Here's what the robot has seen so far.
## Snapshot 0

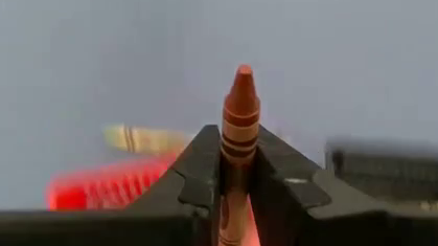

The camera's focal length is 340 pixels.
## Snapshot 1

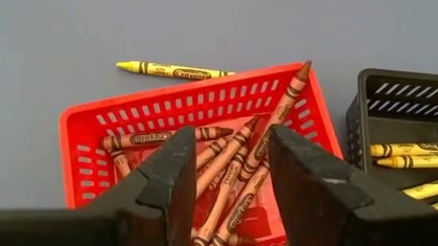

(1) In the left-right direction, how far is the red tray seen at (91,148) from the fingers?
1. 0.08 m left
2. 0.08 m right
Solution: 1.
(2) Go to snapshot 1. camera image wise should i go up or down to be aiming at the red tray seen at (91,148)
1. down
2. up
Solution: 1.
